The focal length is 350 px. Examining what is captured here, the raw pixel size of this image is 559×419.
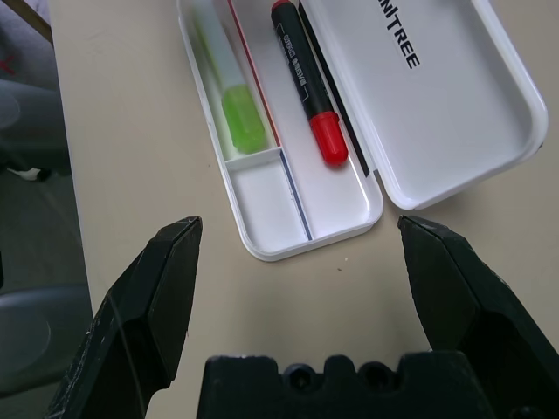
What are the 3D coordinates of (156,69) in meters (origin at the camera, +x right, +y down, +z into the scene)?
(-0.079, -0.094, 0.230)

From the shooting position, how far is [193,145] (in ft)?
0.712

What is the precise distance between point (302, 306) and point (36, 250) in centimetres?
108.4

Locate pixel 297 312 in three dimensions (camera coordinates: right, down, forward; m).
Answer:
(0.013, 0.058, 0.193)

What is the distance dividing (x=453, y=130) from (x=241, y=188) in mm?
117

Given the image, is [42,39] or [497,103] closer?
[497,103]

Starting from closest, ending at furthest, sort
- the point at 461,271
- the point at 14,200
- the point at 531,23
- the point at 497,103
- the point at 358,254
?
the point at 461,271 < the point at 497,103 < the point at 358,254 < the point at 531,23 < the point at 14,200

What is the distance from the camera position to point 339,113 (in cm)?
21.8

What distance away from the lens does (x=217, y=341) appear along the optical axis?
7.37 inches

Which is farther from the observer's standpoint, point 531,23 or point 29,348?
point 29,348

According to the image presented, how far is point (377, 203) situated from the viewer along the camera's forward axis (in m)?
0.201

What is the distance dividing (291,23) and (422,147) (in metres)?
0.121

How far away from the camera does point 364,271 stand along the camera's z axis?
201mm

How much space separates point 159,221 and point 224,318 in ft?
0.223

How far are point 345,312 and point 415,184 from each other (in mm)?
81

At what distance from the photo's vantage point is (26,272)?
987mm

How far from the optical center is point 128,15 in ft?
0.786

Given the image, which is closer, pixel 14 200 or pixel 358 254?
pixel 358 254

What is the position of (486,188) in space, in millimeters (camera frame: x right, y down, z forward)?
(134, -13, 216)

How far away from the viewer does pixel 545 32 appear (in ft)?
0.810

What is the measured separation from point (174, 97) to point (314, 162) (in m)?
0.102

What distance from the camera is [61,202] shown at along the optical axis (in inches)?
41.00

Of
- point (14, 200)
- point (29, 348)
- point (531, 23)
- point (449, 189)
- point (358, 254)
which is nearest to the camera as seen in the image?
point (449, 189)
